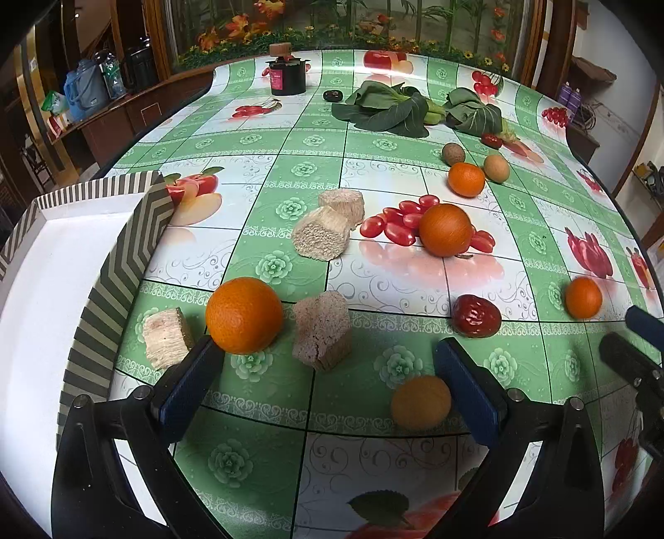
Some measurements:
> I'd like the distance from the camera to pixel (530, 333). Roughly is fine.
11cm.
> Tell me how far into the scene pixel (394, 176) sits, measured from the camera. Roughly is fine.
19cm, roughly.
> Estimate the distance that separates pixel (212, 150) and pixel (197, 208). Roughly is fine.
They're about 10cm apart.
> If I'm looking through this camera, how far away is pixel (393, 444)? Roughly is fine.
I'd say 9cm.
